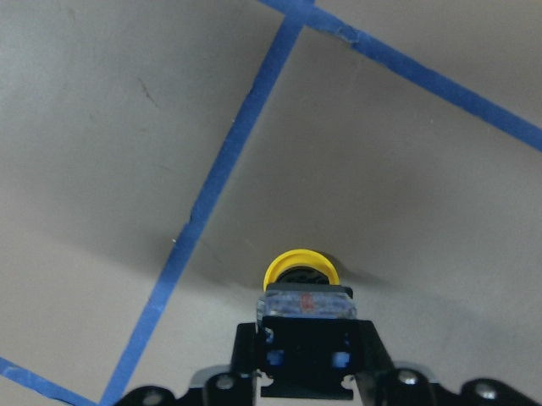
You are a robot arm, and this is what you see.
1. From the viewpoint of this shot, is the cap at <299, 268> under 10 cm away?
No
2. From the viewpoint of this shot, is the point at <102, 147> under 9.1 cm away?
No
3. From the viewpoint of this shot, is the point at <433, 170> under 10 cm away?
No
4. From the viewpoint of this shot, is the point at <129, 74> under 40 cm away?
Yes
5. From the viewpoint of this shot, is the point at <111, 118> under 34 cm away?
Yes
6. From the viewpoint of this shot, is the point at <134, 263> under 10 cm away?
No
